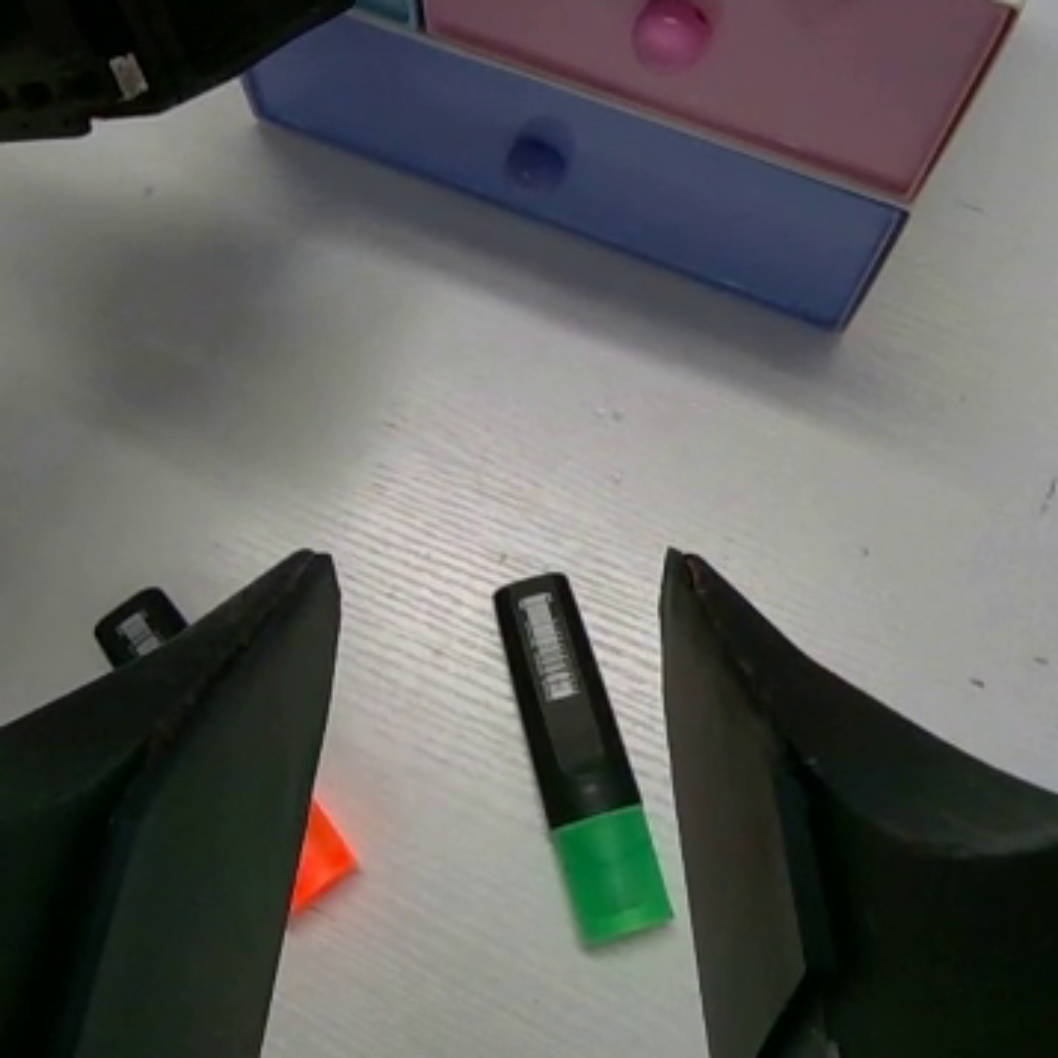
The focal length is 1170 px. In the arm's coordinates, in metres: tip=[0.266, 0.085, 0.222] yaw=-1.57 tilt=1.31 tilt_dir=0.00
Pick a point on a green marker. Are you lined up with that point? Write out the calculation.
Green marker: pixel (579, 757)
Spot straight below the gripper: (519, 799)
Error right in the picture: about 0.017 m
Error up in the picture: about 0.010 m
Picture right, in the arm's axes = (cos(yaw), sin(yaw)) = (cos(-1.57), sin(-1.57)) = (0.001, -1.000)
Picture up, in the arm's axes = (-sin(yaw), cos(yaw)) = (1.000, 0.001)
Move = error right * picture right + error up * picture up = 0.017 * (0.001, -1.000) + 0.010 * (1.000, 0.001) = (0.010, -0.017) m
Goal = tip + move = (0.266, 0.085) + (0.010, -0.017) = (0.276, 0.068) m
Length of the move = sqrt(0.010^2 + (-0.017)^2) = 0.01972 m
Lined up (within 0.02 m)? 0.01972 < 0.02, so yes
